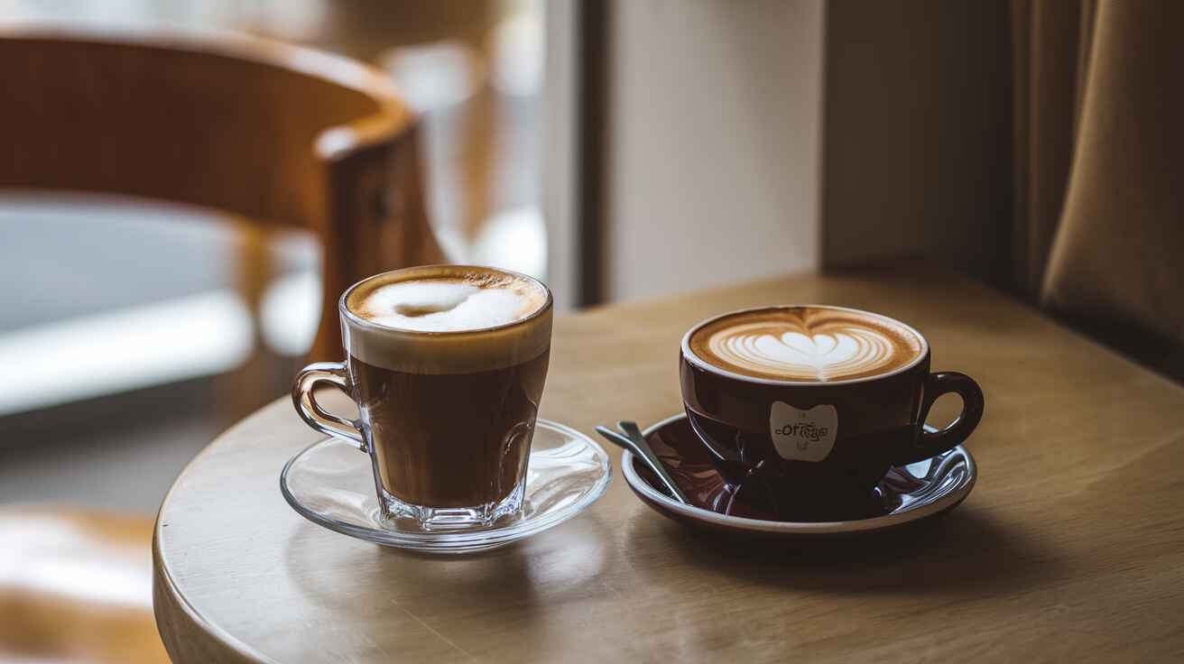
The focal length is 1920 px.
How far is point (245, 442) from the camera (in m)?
0.89
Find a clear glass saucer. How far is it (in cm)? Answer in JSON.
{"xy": [360, 516], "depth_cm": 79.9}
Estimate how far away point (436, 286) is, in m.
0.84
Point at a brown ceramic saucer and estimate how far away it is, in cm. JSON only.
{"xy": [755, 512], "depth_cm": 79.2}
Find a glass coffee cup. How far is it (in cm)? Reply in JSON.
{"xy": [439, 388], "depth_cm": 77.6}
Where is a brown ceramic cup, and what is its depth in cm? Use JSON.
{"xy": [819, 414], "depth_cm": 76.3}
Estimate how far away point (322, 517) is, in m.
0.78
